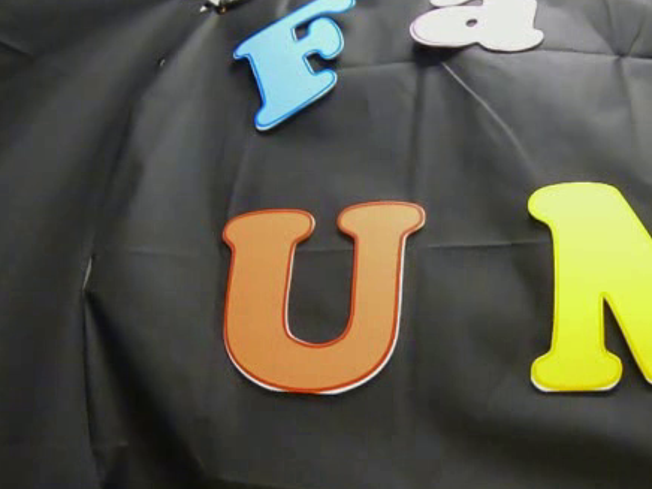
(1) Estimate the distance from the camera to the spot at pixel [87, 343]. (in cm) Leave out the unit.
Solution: 80.8
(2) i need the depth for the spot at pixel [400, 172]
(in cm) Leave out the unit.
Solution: 71.3
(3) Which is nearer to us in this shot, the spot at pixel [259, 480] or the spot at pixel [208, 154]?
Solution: spot at pixel [259, 480]
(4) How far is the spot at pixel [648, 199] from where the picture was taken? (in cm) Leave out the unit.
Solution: 56.3
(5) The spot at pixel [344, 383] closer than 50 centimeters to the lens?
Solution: no
